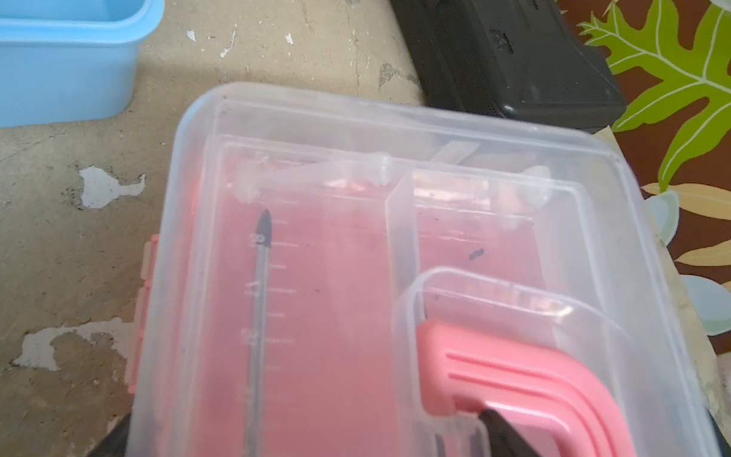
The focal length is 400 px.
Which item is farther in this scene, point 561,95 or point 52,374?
point 561,95

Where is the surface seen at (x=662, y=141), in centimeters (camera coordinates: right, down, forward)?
(37.4, -10.6, 56.4)

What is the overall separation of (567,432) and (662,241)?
1.689ft

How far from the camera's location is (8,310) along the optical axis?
151 millimetres

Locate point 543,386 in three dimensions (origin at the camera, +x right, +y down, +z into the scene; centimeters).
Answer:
(4.2, 3.6, 10.6)

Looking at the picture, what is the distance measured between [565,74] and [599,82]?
51 mm

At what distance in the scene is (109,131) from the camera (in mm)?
193

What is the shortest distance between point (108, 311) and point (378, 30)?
0.289 m

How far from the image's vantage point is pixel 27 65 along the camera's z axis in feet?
0.448

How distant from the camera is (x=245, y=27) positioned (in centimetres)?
26.3

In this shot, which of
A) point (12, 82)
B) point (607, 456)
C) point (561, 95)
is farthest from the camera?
point (561, 95)

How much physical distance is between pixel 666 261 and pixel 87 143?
58.2cm

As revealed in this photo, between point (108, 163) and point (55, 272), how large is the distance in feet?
0.183

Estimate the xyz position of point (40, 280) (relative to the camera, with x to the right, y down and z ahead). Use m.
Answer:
(-0.143, 0.021, 0.160)

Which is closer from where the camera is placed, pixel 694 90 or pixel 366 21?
pixel 366 21

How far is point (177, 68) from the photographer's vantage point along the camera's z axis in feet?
0.731

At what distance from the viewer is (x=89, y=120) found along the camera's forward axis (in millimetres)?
185

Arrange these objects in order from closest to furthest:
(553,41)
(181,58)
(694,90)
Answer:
(181,58) < (553,41) < (694,90)

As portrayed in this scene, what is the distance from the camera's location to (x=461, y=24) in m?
0.309

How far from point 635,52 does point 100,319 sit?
2.201 feet

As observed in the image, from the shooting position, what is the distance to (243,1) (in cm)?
27.0

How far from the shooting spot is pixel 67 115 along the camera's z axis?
175 millimetres

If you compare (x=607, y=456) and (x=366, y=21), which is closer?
(x=607, y=456)
